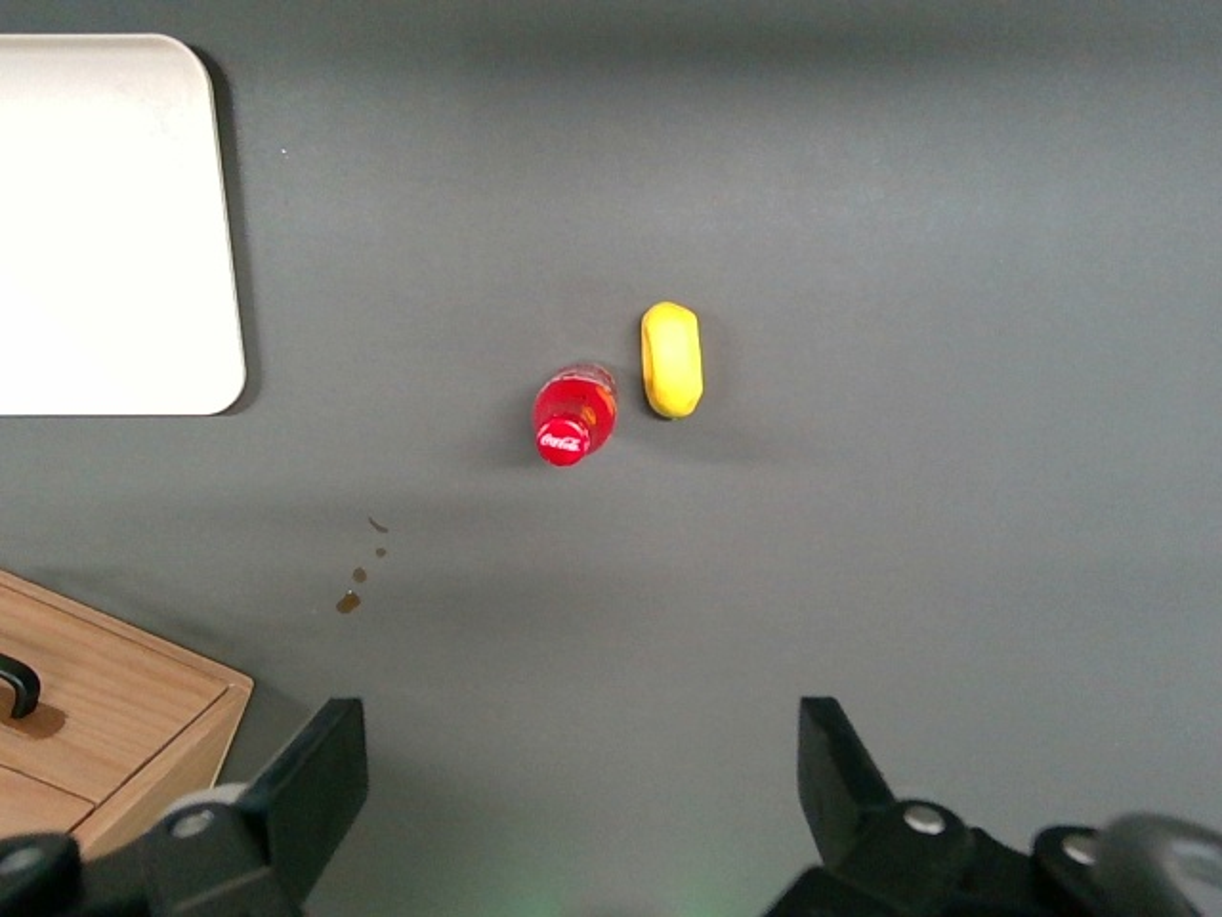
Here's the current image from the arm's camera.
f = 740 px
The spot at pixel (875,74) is 0.0 centimeters above the table.
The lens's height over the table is 56.5 centimeters.
